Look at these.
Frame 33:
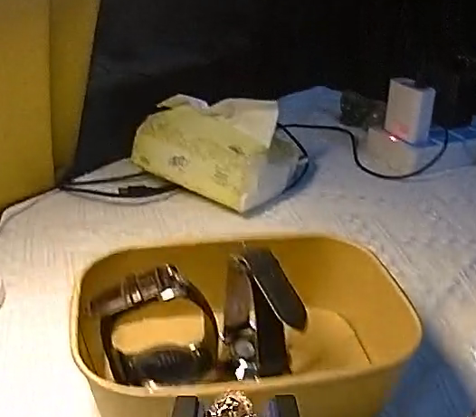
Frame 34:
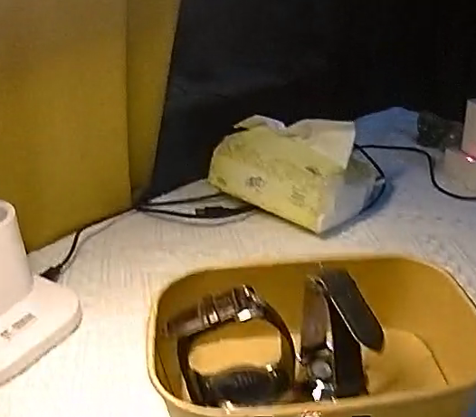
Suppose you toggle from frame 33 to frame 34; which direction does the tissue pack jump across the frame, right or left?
right
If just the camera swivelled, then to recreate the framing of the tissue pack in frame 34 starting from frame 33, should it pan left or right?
left
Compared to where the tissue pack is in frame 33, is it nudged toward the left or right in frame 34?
right
